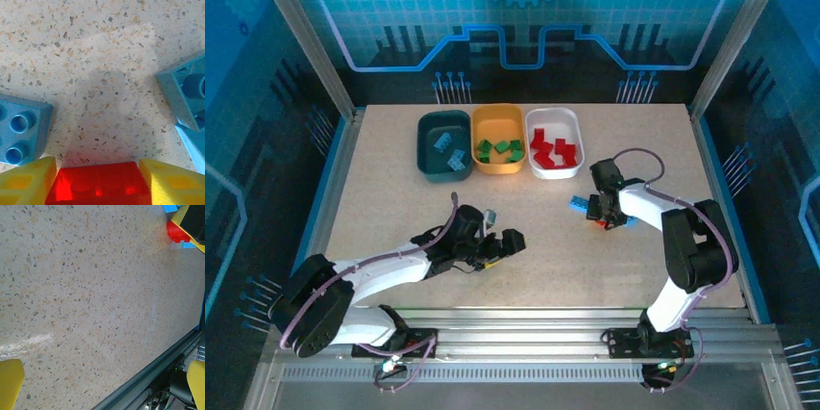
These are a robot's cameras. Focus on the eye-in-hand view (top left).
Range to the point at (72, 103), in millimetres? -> 99 millimetres
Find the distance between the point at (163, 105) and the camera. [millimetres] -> 100 millimetres
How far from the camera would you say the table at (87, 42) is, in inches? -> 3.8 inches
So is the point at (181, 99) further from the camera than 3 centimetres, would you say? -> yes
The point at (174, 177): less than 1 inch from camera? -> no
